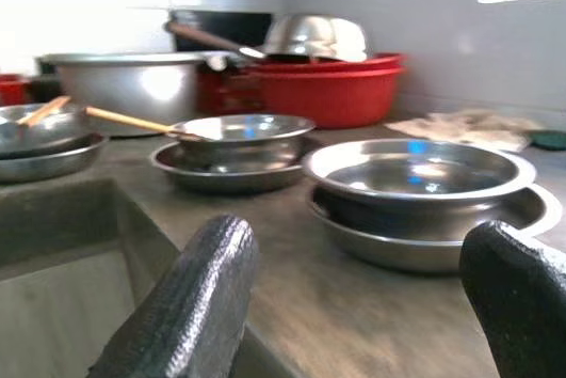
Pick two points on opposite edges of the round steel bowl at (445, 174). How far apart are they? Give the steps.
Physical size ≈ 14.9 cm
Endpoints: (307, 174), (535, 174)
Size in the image = 535 - 307 = 228 px
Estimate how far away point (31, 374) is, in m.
0.490
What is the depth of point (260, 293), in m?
0.248
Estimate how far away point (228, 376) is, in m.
0.074
